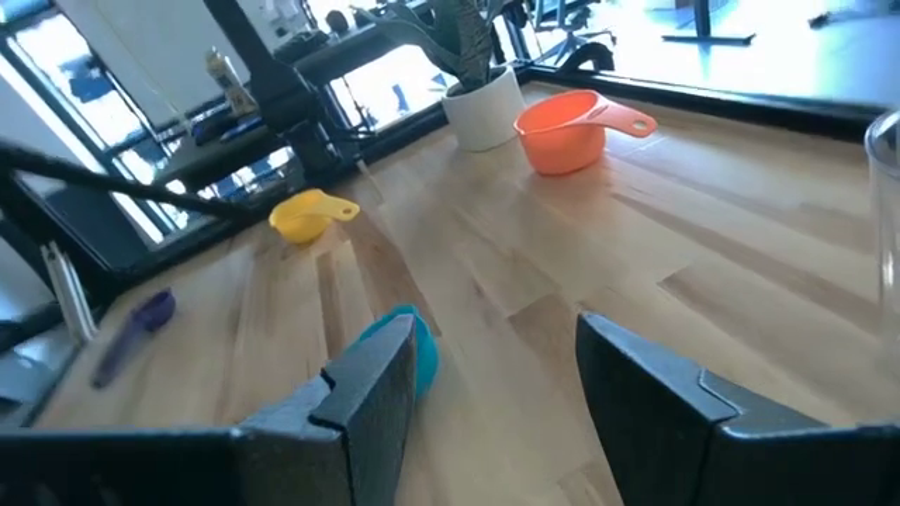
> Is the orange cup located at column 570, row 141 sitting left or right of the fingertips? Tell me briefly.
Looks like right.
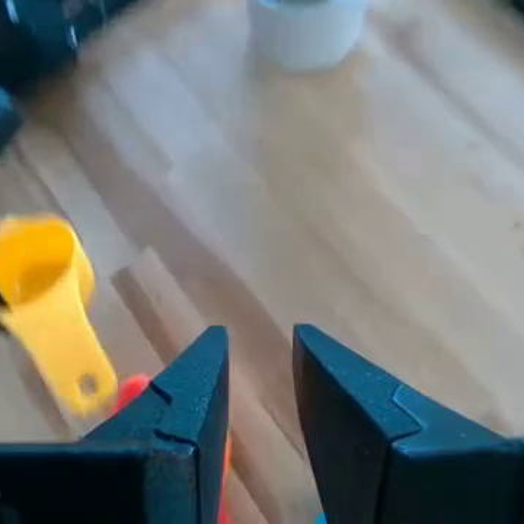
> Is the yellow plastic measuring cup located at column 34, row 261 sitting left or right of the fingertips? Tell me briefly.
Looks like left.
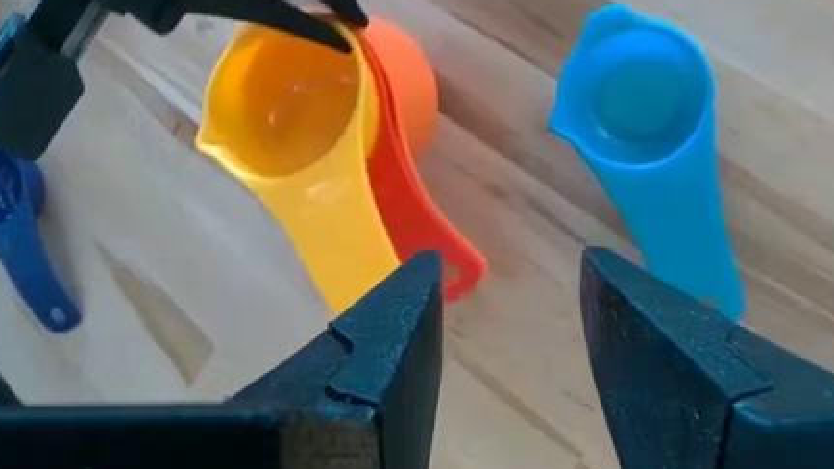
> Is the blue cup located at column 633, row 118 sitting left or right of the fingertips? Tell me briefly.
Looks like right.
